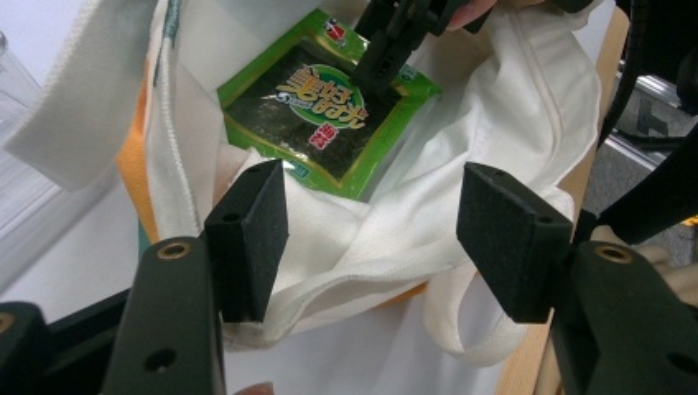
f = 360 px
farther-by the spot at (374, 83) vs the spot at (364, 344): 3.9 centimeters.
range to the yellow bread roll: No yellow bread roll in view.
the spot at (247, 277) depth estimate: 7.8 centimeters.
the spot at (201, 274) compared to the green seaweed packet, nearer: The spot at (201, 274).
